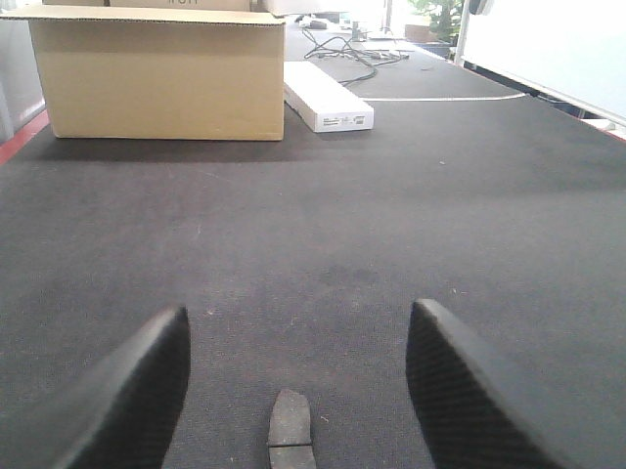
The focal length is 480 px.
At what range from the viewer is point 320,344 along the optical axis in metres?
0.470

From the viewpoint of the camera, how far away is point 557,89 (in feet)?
4.425

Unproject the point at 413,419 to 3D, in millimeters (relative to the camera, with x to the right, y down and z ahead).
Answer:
(90, 168, 396)

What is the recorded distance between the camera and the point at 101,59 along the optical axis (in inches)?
34.62

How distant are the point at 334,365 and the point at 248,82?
636 millimetres

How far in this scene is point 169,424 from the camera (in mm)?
105

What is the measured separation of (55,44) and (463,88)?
1.112 metres

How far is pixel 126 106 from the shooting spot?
929 mm

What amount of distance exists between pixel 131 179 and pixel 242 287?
36.4 centimetres

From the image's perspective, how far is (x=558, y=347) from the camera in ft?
1.567

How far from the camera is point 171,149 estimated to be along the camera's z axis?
3.059 feet

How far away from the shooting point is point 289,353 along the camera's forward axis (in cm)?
45.7

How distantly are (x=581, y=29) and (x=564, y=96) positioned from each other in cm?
16.8

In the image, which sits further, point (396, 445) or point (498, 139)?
point (498, 139)

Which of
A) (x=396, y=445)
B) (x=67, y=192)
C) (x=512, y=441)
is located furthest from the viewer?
(x=67, y=192)

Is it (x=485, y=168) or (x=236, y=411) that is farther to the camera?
(x=485, y=168)

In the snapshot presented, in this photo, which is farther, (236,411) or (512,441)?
(236,411)

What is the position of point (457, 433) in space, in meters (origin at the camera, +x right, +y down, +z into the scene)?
(0.028, 0.040, 0.090)

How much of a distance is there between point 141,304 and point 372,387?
25.5 centimetres

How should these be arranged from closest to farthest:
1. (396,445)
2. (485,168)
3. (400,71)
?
(396,445) < (485,168) < (400,71)

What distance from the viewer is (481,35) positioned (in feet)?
5.711

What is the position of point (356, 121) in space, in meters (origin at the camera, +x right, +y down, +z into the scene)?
(0.119, -0.204, 1.068)

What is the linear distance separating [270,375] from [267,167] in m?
0.494
